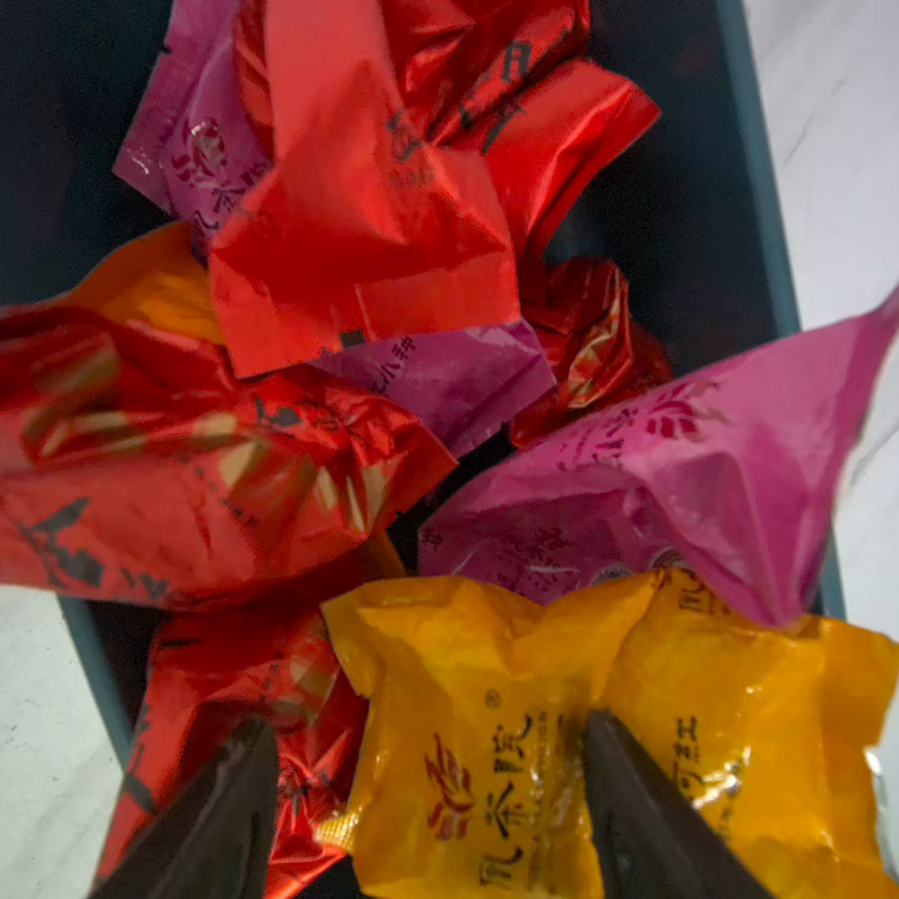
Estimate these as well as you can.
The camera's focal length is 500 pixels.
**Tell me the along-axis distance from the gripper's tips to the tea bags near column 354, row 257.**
Roughly 2.1 centimeters.

